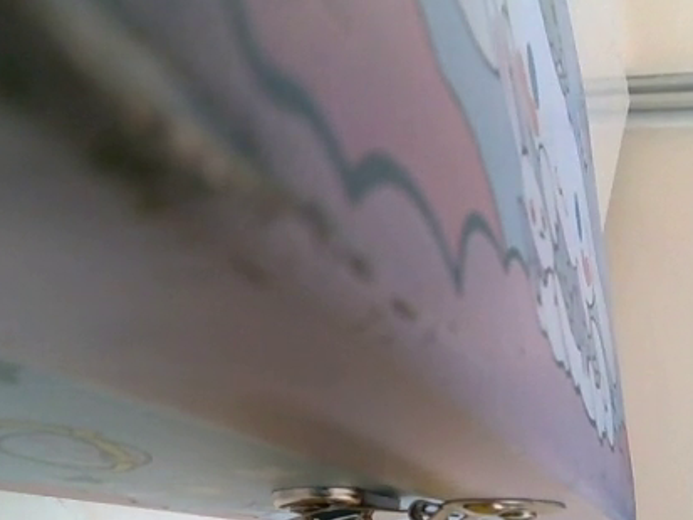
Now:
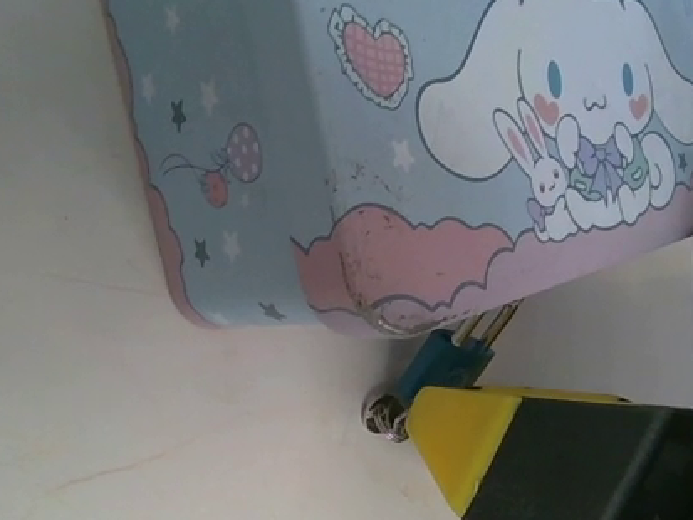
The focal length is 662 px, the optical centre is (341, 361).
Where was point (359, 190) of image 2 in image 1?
moved
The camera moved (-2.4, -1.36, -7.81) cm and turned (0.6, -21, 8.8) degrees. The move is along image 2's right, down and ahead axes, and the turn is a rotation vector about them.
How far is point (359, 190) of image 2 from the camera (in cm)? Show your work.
Same point in image 1: it moved, so can't triangulate
Depth: about 11.3 cm
